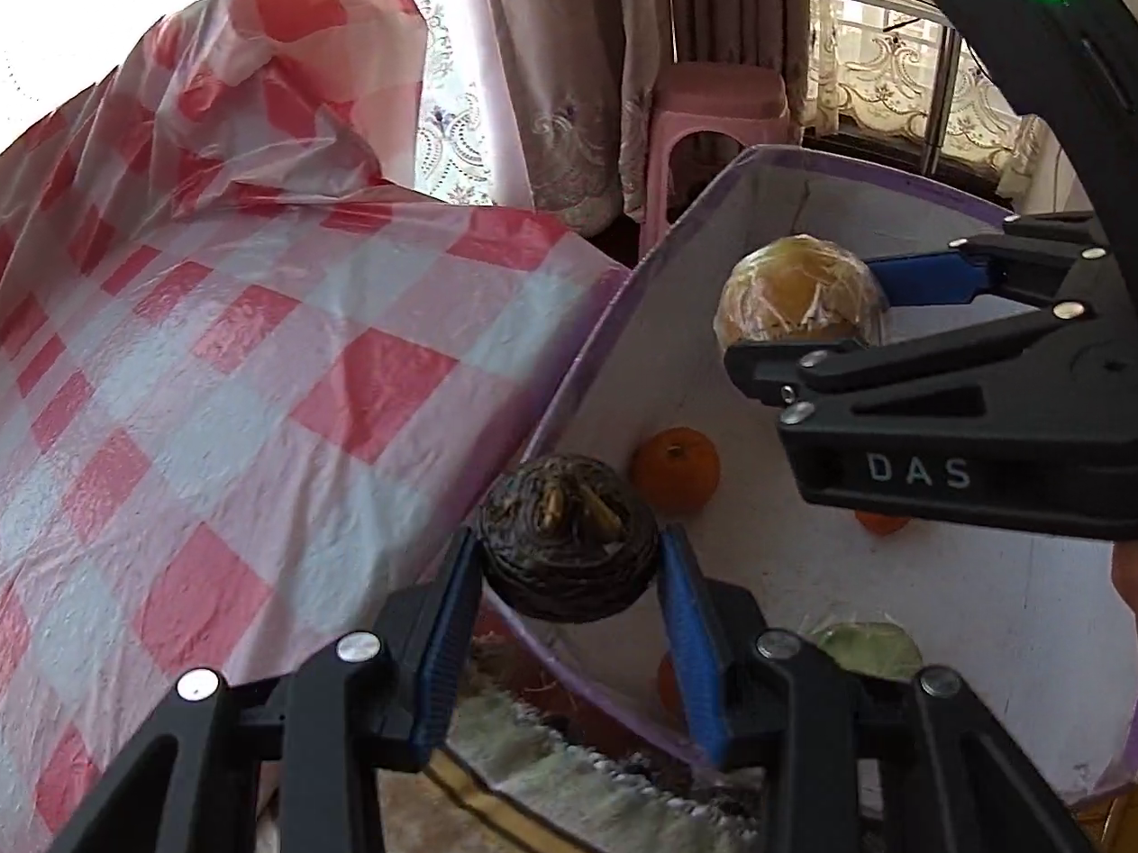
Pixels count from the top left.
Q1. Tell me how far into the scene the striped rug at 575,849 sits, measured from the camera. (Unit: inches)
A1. 4.3

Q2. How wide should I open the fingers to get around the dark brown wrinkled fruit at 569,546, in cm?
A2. 3.7

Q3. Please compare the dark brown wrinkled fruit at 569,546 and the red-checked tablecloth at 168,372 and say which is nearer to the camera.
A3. dark brown wrinkled fruit

